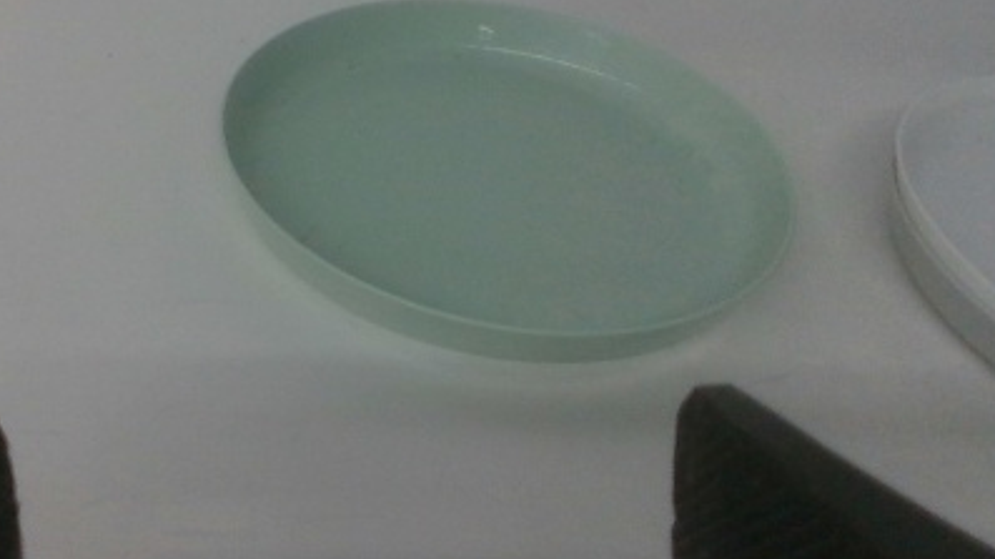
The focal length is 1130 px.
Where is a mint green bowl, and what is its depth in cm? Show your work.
Pixel: (512, 181)
Edge pixels: (223, 110), (783, 250)
Size in pixels = sqrt((783 - 223)^2 + (250 - 110)^2) = 577 px
Physical size: about 18.2 cm
Distance = focal length * physical size / size in pixels = 1130 * 18.2 / 577 = 35.6 cm
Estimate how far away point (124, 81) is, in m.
0.415
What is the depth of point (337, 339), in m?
0.317
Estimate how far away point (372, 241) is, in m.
0.347
